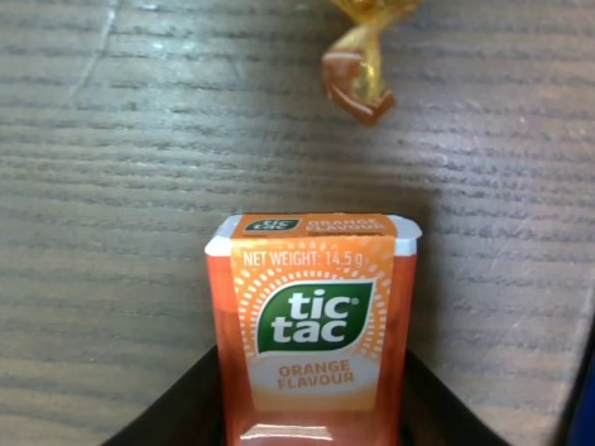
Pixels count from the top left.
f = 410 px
Query: What's the straight distance from the gold candy @ (355, 77) over to the spot at (445, 182)? Roughly is fine.
Result: 3 cm.
Query: What's the straight distance from the spot at (485, 190) over to the spot at (354, 173)? Roughly is fine.
Result: 3 cm.
Query: What's the straight distance from the spot at (56, 19) over to the spot at (85, 120)? Roughly is fine.
Result: 2 cm.
Query: What's the straight distance from the spot at (156, 171) over to the spot at (484, 176)? Roughly is fine.
Result: 7 cm.
Query: What is the distance between the camera and the gold candy @ (355, 77)? Roughly is fine.
Result: 8 cm.
Query: Depth of the spot at (354, 173) from the viewer? Roughly is fine.
Result: 8 cm.
